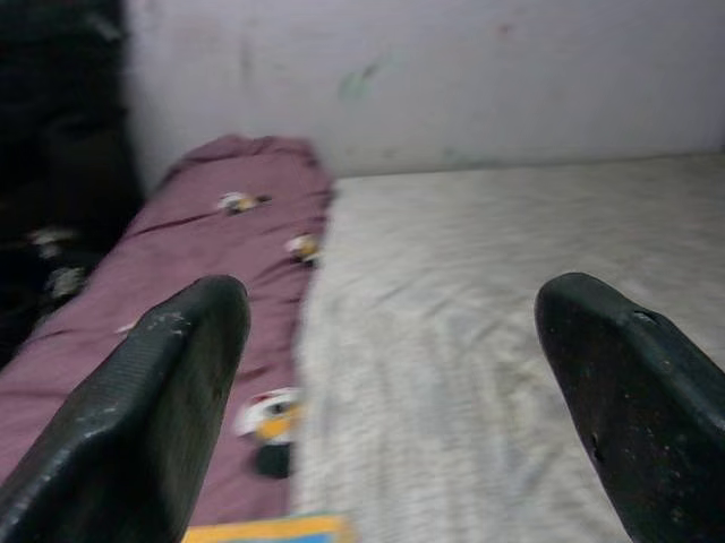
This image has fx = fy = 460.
What's the depth to the point at x=185, y=330 (metres)? Just the number. 0.071
Of the point at x=261, y=195 and the point at x=562, y=388, which one is farther from the camera? point at x=261, y=195
i need the depth for the point at x=49, y=330
[metres] Just the number. 0.774
Find the real distance, not the image one, between the point at x=562, y=388 and the point at x=308, y=508. [metres] Just the number. 0.454
dist the point at x=185, y=330 to the point at x=261, y=195 (metres)? Just the number. 1.157
What is the depth value of the point at x=308, y=508 (metres)? Just the number. 0.475
